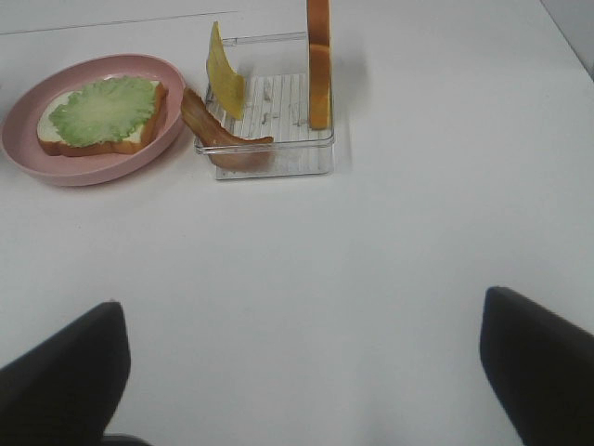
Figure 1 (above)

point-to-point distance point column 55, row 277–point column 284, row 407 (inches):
9.4
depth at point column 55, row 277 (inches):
16.5
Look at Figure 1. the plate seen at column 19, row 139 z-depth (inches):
20.5
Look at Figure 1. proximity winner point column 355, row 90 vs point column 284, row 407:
point column 284, row 407
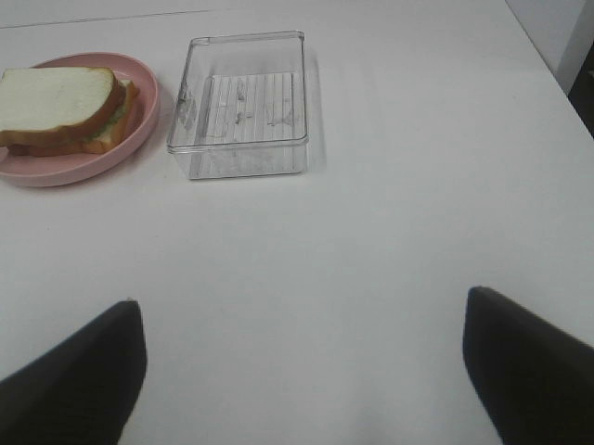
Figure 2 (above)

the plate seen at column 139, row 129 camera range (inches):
18.9
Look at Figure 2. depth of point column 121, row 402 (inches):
4.1
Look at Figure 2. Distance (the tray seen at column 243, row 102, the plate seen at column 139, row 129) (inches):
4.9
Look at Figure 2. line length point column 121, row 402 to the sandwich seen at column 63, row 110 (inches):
17.8
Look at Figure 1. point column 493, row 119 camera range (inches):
19.2
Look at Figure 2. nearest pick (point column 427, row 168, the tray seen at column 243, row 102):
point column 427, row 168
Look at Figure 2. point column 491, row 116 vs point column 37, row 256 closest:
point column 37, row 256
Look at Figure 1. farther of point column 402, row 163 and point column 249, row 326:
point column 402, row 163
